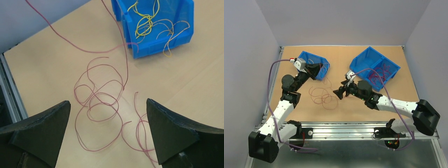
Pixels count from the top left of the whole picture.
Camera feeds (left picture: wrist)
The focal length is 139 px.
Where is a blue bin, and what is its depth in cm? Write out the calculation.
Location: (157, 47)
Edge pixels: (123, 29), (193, 29)
Size in pixels = 193 - 123 = 70 px
Real size ≈ 16.6 cm
Depth = focal length · real size / size in pixels = 139 · 16.6 / 70 = 33.0 cm
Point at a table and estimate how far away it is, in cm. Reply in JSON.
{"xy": [52, 70], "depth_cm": 42.1}
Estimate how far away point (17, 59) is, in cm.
47.1
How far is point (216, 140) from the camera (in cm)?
4.9
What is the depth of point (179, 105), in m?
0.307
